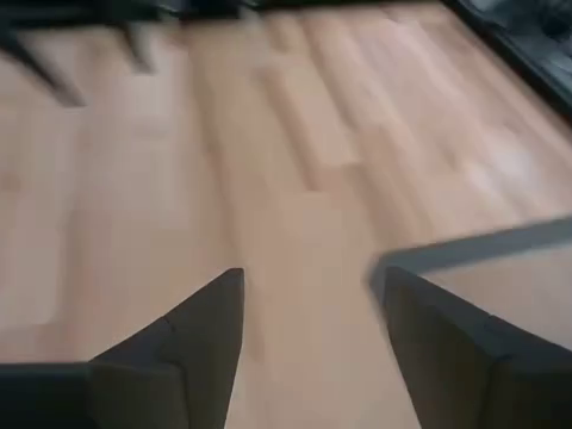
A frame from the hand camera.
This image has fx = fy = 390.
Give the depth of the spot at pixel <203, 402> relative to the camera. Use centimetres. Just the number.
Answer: 6.6
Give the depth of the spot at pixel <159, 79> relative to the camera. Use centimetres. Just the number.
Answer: 44.8
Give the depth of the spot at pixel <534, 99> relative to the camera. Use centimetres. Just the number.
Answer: 46.6
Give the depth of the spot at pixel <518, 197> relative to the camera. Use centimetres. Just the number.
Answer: 36.8
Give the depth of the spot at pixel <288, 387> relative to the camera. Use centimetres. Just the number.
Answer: 25.3
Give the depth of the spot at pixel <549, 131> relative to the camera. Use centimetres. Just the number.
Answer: 43.1
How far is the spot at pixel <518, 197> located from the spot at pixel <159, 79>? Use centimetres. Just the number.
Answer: 40.3
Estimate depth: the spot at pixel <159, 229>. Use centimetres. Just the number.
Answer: 32.3
